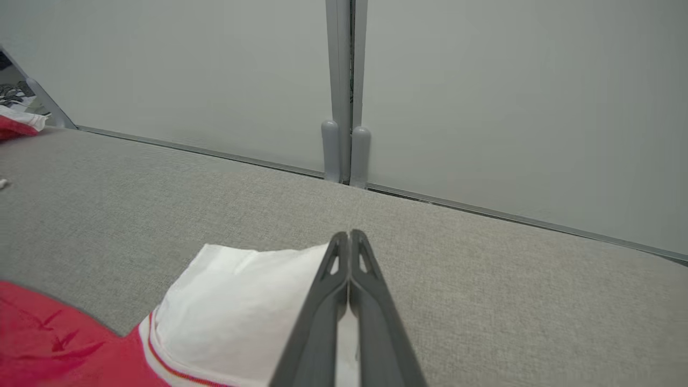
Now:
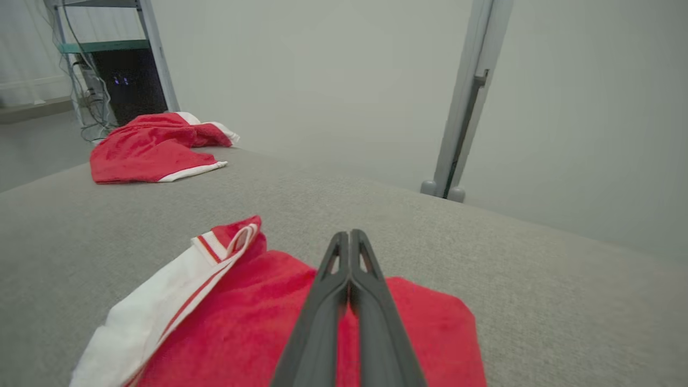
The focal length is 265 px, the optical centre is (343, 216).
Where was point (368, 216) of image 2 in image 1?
[154, 263]
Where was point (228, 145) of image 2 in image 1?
[33, 133]
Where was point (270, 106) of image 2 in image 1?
[112, 42]
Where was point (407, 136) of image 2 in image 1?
[288, 69]
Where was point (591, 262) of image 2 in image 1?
[431, 283]
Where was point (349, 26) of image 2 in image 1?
out of view
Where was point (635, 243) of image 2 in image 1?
[545, 175]
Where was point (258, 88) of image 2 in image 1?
[88, 20]
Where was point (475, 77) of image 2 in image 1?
out of view
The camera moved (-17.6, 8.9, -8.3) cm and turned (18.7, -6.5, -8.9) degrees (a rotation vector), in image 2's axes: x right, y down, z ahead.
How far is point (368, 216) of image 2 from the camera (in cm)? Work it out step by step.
Match in image 1: (154, 263)
Lens distortion: small
Without the rotation = (154, 263) rotated by (-18.7, 6.5, 8.9) degrees = (169, 323)
Shift in x = 169 − 368 = -199 px
Pixels from centre = 169 − 343 = -174 px
Depth = (focal length × move right − pixels from centre × move ahead) ÷ shift = (265 × (-17.6) − (-174) × (-8.3)) ÷ (-199) = (-4664 − 1444.2) ÷ (-199) = -6108.2 ÷ (-199) = 30.7 cm
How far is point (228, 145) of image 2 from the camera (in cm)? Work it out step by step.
Match in image 1: (33, 133)
Lens distortion: too large to triangulate
Depth ≈ 54.5 cm
